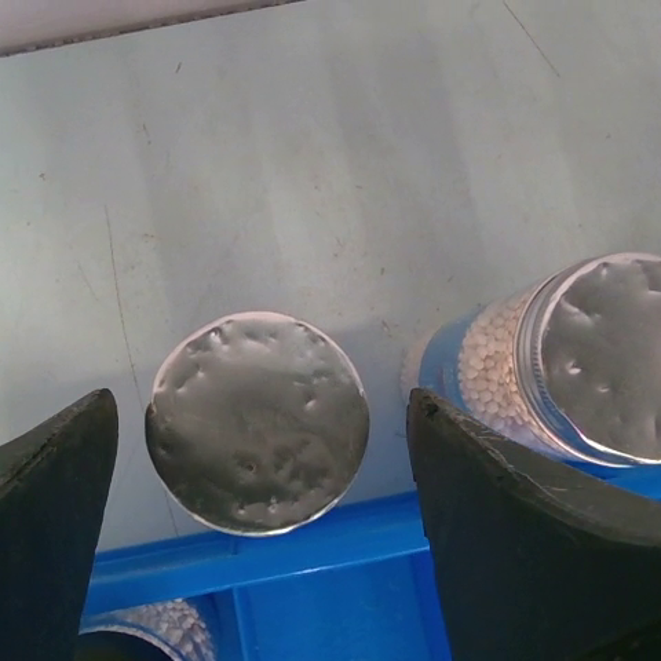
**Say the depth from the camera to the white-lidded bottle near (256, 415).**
14.7 centimeters

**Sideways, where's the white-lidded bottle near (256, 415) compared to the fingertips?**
left by 0.1 centimeters

